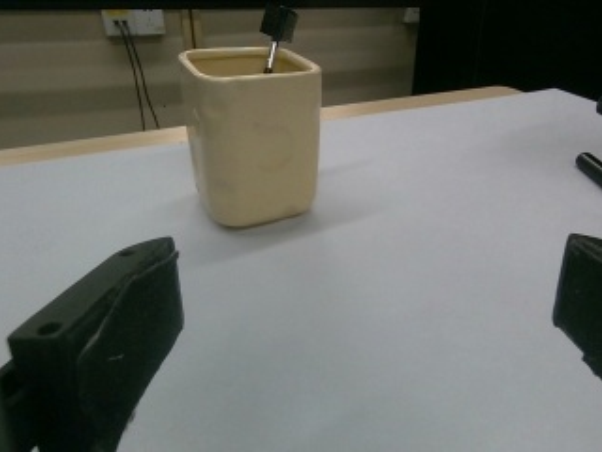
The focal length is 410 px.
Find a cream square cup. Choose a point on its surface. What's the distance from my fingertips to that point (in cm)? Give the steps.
Where the fingertips would meet: pixel (362, 253), depth ~ 11.4 cm
Cream square cup: pixel (251, 108), depth ~ 24.7 cm
Ahead = object depth - fingertip depth = 24.7 - 11.4 = 13.3 cm
Right of the fingertips ~ -5.6 cm
Down from the fingertips ~ -7.9 cm
Straight-line distance = sqrt(ahead**2 + right**2 + down**2) = sqrt(13.3**2 + (-5.6)**2 + (-7.9)**2) = 16.5 cm
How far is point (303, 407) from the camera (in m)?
0.185
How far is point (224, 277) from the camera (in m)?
0.255
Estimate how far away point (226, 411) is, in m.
0.182
